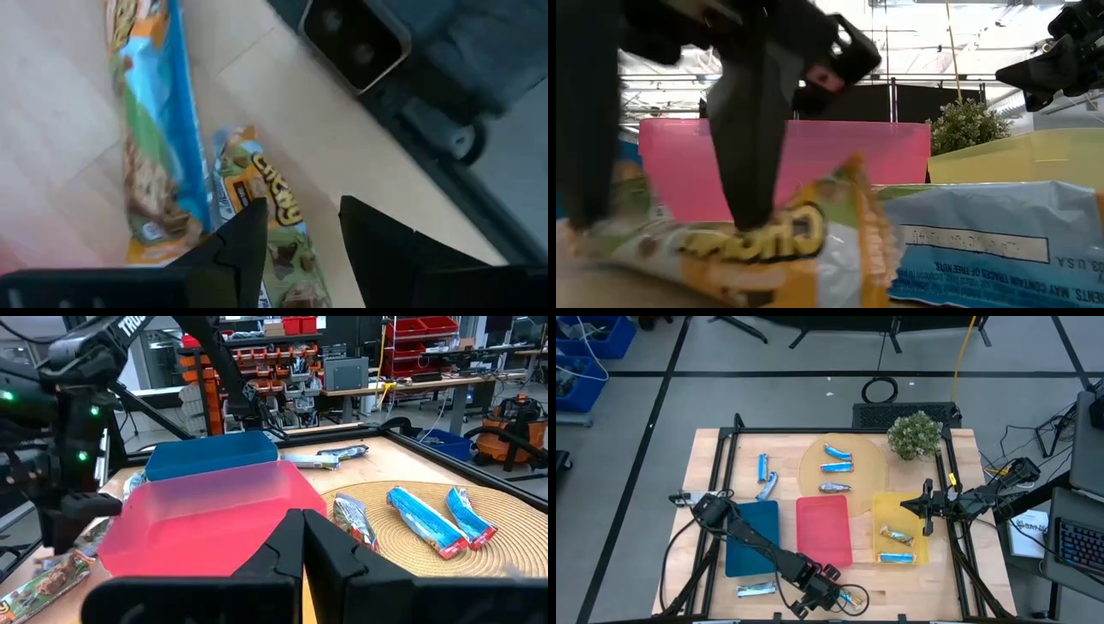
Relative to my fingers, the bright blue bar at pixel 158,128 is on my left.
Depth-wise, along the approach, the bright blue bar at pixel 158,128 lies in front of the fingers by 7 millimetres.
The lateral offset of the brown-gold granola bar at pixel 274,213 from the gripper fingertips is 11 millimetres to the left.
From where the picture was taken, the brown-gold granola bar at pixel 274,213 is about 116 millimetres away.
